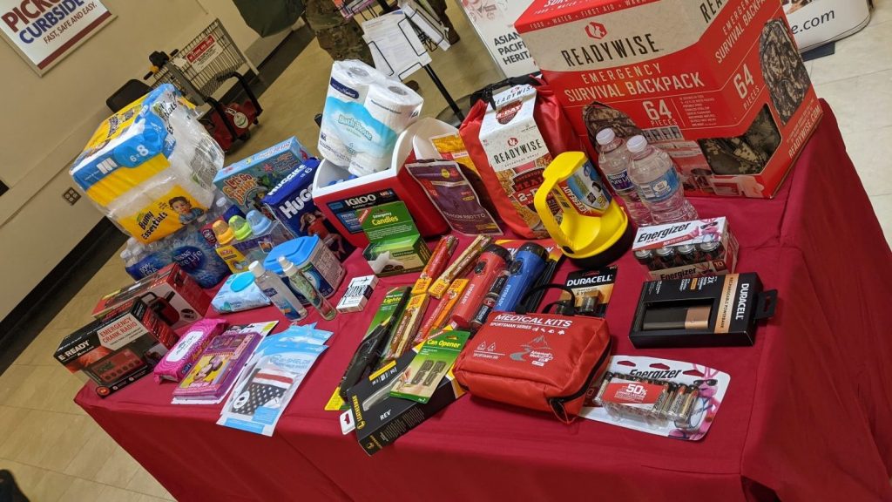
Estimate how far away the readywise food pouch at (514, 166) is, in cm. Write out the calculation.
Edge pixels: (475, 91), (546, 237)
Actual span ≈ 36.3 cm
Span in the image = √((546 − 475)² + (237 − 91)²) = 162 px
Focal length ≈ 650 px
Distance from the camera = focal length × actual span / span in the image = 650 × 36.3 / 162 = 145.6 cm
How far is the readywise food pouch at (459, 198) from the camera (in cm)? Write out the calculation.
Edge pixels: (405, 164), (502, 233)
Actual span ≈ 31.1 cm
Span in the image = √((502 − 405)² + (233 − 164)²) = 119 px
Distance from the camera = focal length × actual span / span in the image = 650 × 31.1 / 119 = 169.9 cm
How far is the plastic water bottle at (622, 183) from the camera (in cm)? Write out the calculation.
Edge pixels: (604, 128), (638, 226)
Actual span ≈ 21.7 cm
Span in the image = √((638 − 604)² + (226 − 128)²) = 104 px
Distance from the camera = focal length × actual span / span in the image = 650 × 21.7 / 104 = 135.6 cm
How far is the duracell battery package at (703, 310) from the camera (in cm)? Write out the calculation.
Edge pixels: (635, 311), (775, 309)
Actual span ≈ 24.3 cm
Span in the image = √((775 − 635)² + (311 − 309)²) = 140 px
Distance from the camera = focal length × actual span / span in the image = 650 × 24.3 / 140 = 112.8 cm
